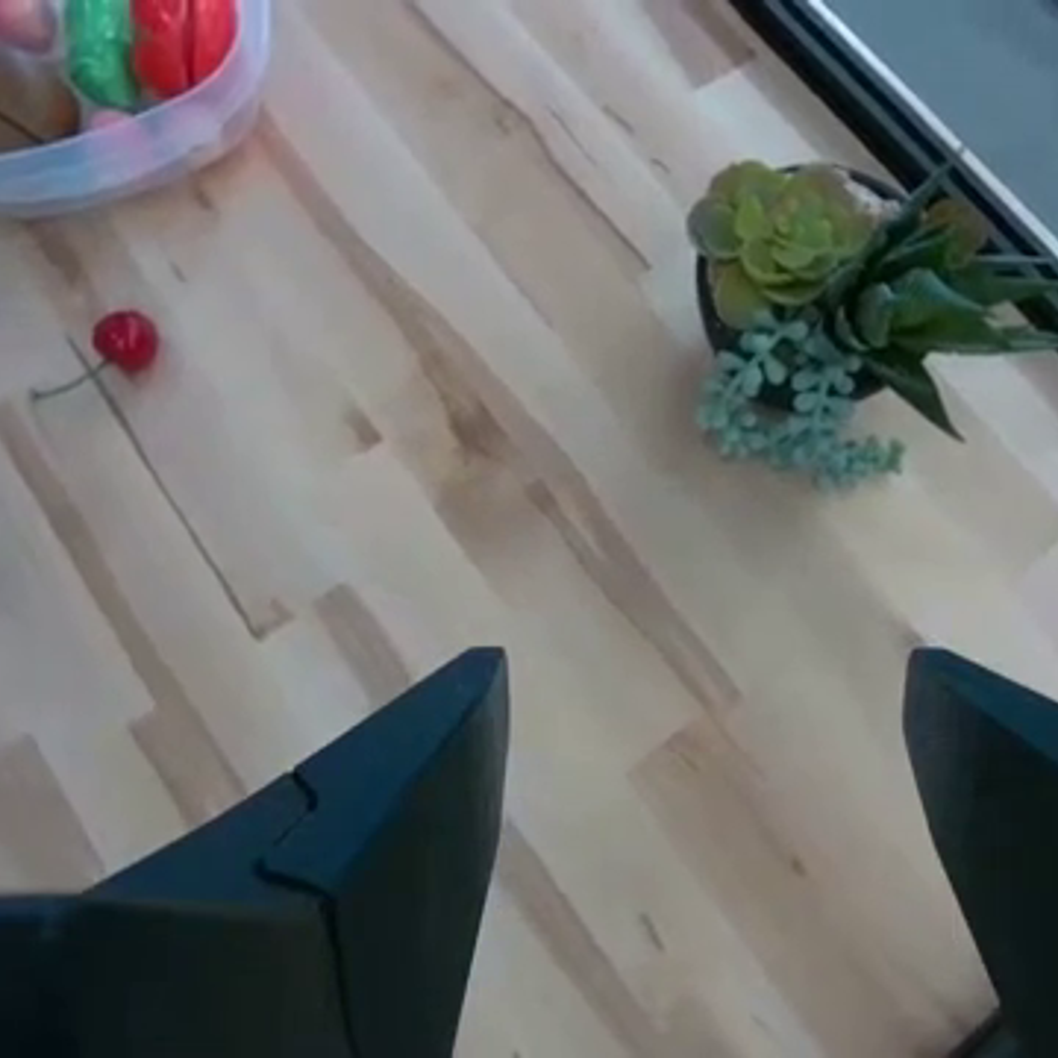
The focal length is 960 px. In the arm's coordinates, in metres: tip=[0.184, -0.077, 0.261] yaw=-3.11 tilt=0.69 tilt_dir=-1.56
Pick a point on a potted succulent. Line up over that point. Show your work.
Potted succulent: at (853, 289)
Spot straight below the gripper: (656, 807)
Error right in the image ≈ 0.071 m
Error up in the image ≈ 0.180 m
Image right, in the arm's axes = (cos(yaw), sin(yaw)) = (cos(-3.11), sin(-3.11)) = (-1.000, -0.032)
Image up, in the arm's axes = (-sin(yaw), cos(yaw)) = (0.032, -1.000)
Move = error right × image right + error up × image up = 0.071 × (-1.000, -0.032) + 0.180 × (0.032, -1.000) = (-0.065, -0.182) m
Target = tip + move = (0.184, -0.077) + (-0.065, -0.182) = (0.119, -0.259) m
Distance to move = √((-0.065)² + (-0.182)²) = 0.193 m
Lined up to begin with (within 0.02 m)? 0.193 ≥ 0.02, so no
